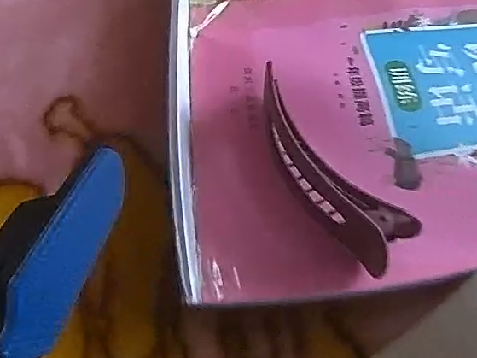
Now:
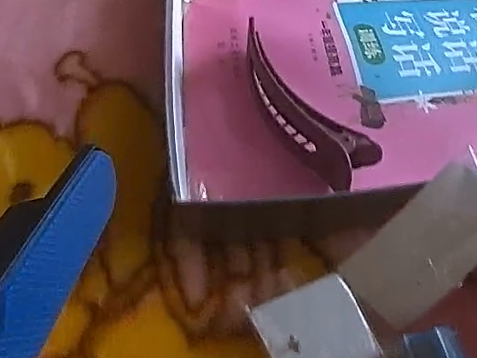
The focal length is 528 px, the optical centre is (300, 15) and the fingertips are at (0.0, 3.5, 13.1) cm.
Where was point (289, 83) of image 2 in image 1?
[312, 142]
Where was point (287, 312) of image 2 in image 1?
out of view
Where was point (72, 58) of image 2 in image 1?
[63, 105]
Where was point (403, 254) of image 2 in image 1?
[443, 344]
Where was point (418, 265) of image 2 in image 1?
[459, 355]
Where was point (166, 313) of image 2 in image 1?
out of view
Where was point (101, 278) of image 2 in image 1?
out of view
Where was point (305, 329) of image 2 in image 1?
out of view
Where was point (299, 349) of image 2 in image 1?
out of view
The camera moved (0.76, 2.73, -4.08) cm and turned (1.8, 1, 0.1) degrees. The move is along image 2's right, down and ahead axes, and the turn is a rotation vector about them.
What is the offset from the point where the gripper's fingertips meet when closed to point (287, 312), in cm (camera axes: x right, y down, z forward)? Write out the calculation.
In image 1: out of view, so can't triangulate
Estimated depth: about 18.4 cm
Right of the camera: about -0.5 cm
Down from the camera: about 11.7 cm
From the fingertips = (right, down, depth) - fingertips = (-0.5, 11.7, 18.4) - (0.0, 3.5, 13.1) = (-0.5, 8.2, 5.3) cm
Is that point where the fingertips would close? no
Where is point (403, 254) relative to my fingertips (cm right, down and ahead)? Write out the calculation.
In image 1: (443, 344)
Lens distortion: too large to triangulate
Estimated depth: about 19.4 cm
Right of the camera: about 4.1 cm
Down from the camera: about 9.6 cm
From the fingertips = (right, down, depth) - fingertips = (4.1, 9.6, 19.4) - (0.0, 3.5, 13.1) = (4.1, 6.1, 6.3) cm
Is that point where the fingertips would close? no
